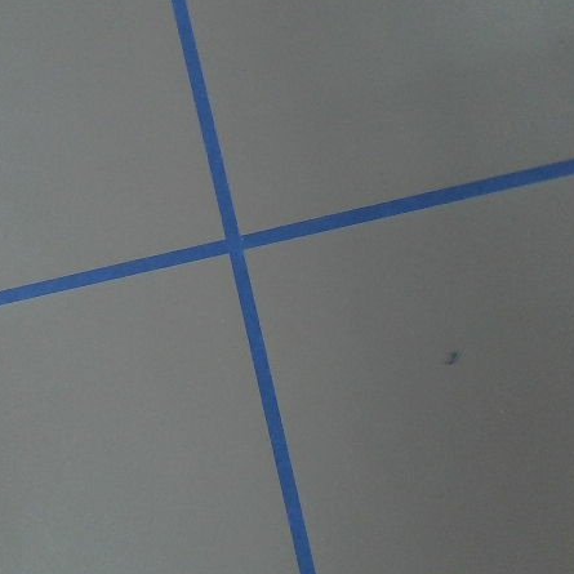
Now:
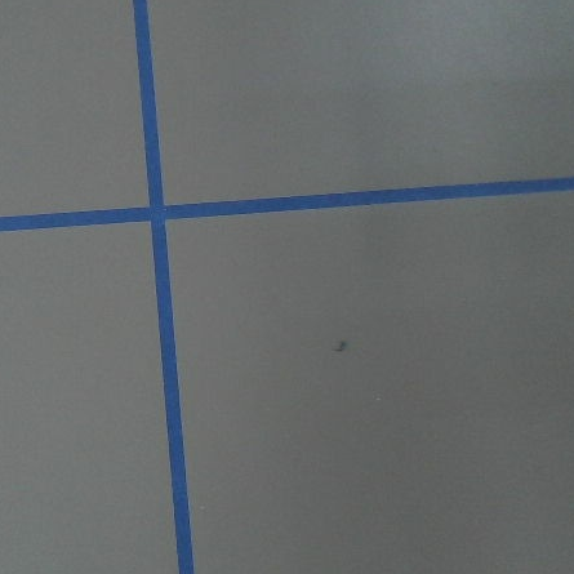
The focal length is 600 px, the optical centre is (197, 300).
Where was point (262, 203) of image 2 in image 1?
[343, 216]
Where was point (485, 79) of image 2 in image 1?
out of view
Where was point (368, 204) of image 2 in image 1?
[460, 198]
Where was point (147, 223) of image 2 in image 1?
[226, 256]
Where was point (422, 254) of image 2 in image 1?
[530, 244]
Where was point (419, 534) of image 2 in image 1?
[564, 550]
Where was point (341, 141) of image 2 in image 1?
[421, 135]
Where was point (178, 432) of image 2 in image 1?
[286, 465]
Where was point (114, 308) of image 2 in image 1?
[205, 347]
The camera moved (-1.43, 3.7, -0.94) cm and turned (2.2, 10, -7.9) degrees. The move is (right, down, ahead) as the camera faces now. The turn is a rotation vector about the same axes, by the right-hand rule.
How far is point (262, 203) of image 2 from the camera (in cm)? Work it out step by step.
Same point in image 1: (343, 216)
Lens distortion: small
With the camera's turn undone = (343, 216) rotated by (-2.2, -10, 7.9) degrees = (244, 254)
Parallax in y = 254 - 203 = 51 px
Pixels from centre = 254 - 300 = -46 px
Depth = (focal length * move down - pixels from centre * move ahead) / parallax = (600 * 3.7 - (-46) * (-0.94)) / 51 = (2220 - 43.24) / 51 = 2176.76 / 51 = 42.7 cm
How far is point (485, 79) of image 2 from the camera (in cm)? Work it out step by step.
Same point in image 1: out of view, so can't triangulate
Depth ~ 44.8 cm
